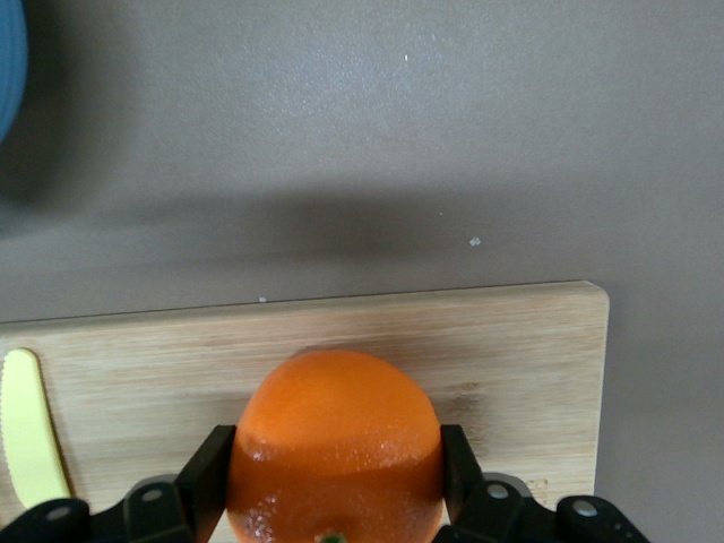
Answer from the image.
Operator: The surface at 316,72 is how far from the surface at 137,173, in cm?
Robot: Looks like 7.7 cm.
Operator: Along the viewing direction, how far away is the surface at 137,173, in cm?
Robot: About 16.4 cm from the camera.
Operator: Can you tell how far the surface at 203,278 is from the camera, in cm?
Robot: It's roughly 17.5 cm from the lens.
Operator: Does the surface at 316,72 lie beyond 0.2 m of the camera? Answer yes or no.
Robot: No
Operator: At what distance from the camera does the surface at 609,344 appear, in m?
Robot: The depth is 0.187 m.
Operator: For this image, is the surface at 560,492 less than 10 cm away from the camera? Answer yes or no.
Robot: No
